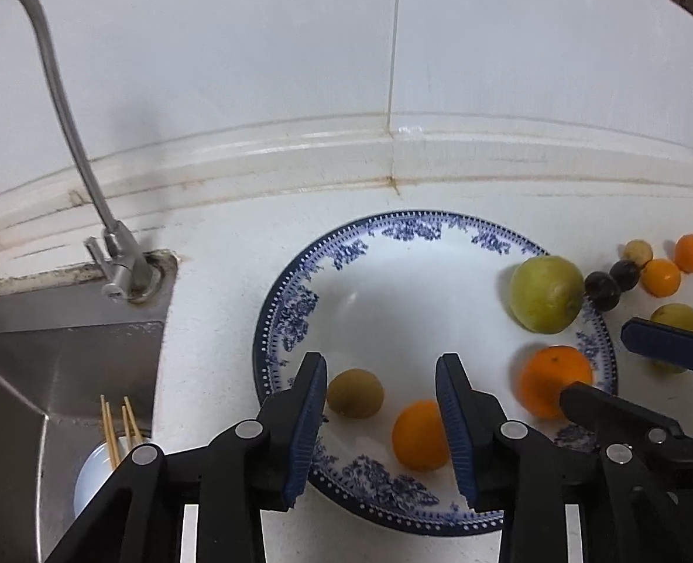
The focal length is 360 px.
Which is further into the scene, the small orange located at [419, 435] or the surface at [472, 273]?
the surface at [472, 273]
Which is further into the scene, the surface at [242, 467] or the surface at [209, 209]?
the surface at [209, 209]
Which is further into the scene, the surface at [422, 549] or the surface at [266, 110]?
the surface at [266, 110]
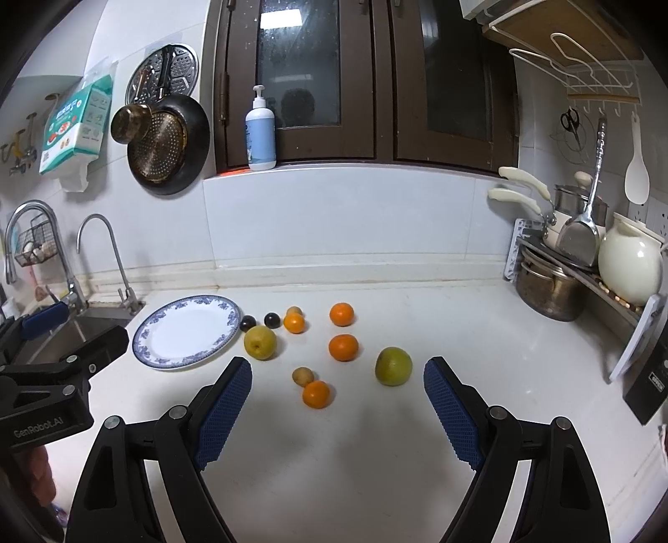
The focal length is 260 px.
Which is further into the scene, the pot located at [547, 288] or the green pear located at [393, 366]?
the pot
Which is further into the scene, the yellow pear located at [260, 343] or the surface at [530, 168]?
the surface at [530, 168]
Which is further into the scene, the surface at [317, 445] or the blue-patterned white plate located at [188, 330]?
the blue-patterned white plate located at [188, 330]
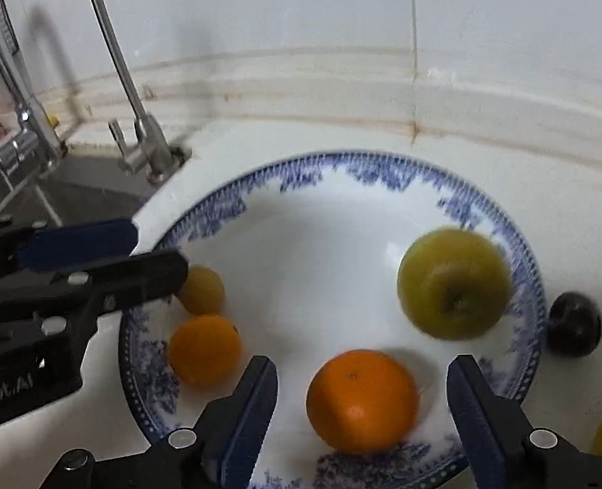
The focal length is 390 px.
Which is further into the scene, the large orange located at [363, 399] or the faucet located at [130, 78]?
the faucet
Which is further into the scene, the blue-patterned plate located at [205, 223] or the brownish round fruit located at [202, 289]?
the blue-patterned plate
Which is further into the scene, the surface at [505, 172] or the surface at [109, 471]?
the surface at [505, 172]
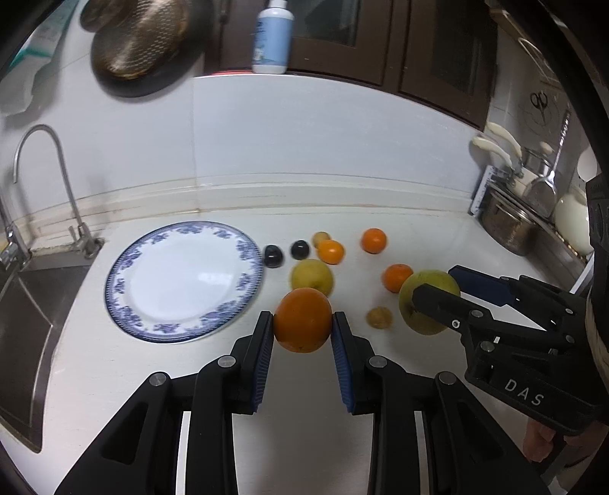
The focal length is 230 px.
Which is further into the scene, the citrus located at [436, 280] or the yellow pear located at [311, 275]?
the yellow pear
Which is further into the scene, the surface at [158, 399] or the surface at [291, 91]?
the surface at [291, 91]
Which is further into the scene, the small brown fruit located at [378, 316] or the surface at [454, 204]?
the surface at [454, 204]
